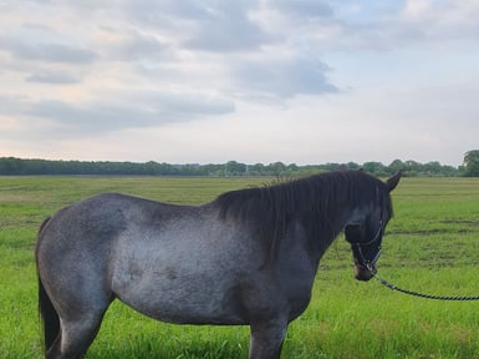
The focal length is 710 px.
Q1. Distance of the dark roan horse at pixel 199,273 from the lens? Measure in m. Roughly is fine.
A1. 3.9 m.

